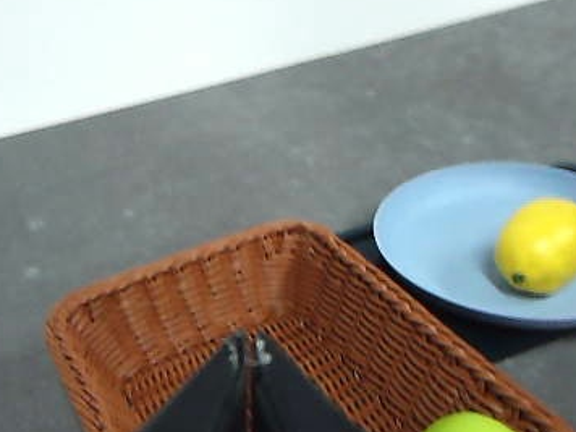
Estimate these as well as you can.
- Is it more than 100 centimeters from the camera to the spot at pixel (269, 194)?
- No
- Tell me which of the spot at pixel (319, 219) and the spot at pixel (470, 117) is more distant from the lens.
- The spot at pixel (470, 117)
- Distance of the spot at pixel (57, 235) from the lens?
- 61.5 centimeters
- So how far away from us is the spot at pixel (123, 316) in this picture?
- 45.8 centimeters
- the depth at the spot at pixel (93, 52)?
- 77.4 centimeters
